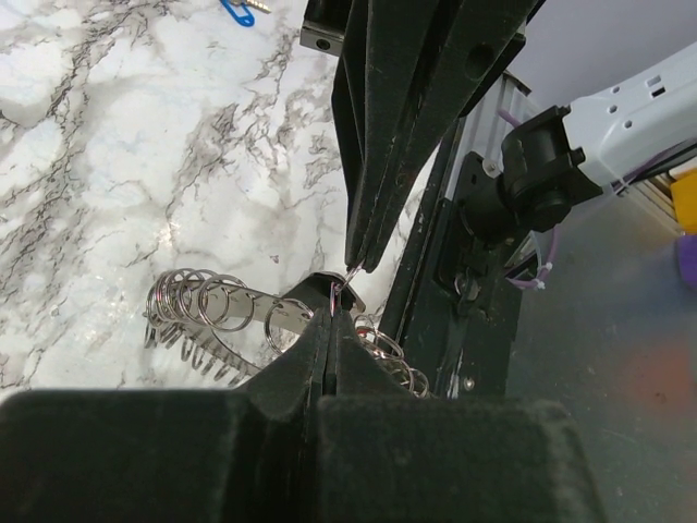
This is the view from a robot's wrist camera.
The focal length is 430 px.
Can you see whether the spot at pixel (637, 227) or the spot at pixel (25, 380) is farther from the camera?
The spot at pixel (637, 227).

I want to know how far the spot at pixel (583, 53) is from the camera. Use millimetres.
Approx. 588 mm.

Estimate how far from the lens the spot at pixel (444, 204) is. Use millimetres.
Approx. 480 mm.

